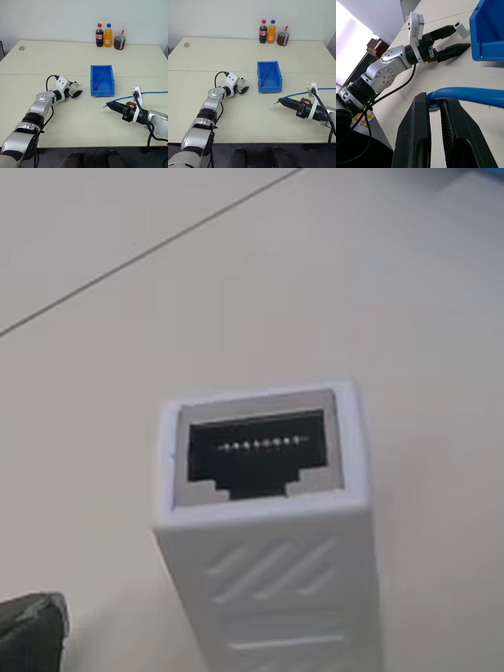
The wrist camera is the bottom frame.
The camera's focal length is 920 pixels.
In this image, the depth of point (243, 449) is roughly 0.091 metres.
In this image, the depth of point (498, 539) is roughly 0.111 metres.
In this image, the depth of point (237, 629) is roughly 0.090 metres.
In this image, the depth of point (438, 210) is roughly 0.171 metres.
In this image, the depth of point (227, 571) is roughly 0.085 metres.
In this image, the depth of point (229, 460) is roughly 0.090 metres.
